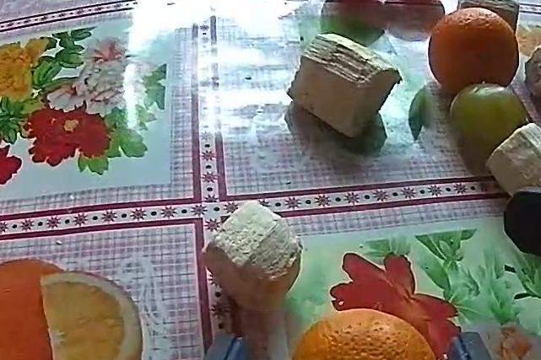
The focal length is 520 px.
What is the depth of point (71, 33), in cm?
20.0
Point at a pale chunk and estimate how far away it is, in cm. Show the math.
Location: (340, 82)
Edge pixels: (301, 54), (380, 107)
Span in pixels = sqrt((380 - 301)**2 + (107 - 54)**2) = 95 px
Physical span ~ 3.3 cm
Depth = focal length * physical span / span in pixels = 520 * 3.3 / 95 = 18.1 cm
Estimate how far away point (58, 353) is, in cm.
12.1
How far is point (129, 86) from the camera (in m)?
0.18
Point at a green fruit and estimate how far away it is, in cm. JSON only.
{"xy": [486, 112], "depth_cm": 17.3}
